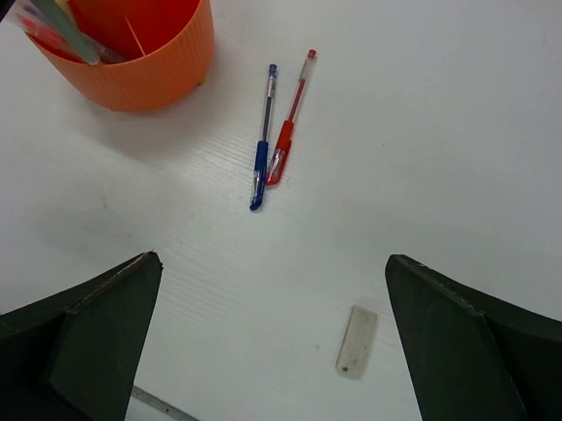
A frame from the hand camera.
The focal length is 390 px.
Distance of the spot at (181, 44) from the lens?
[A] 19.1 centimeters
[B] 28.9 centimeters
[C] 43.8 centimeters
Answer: B
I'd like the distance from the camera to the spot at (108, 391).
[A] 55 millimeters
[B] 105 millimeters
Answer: B
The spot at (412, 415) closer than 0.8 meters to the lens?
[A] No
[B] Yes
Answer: B
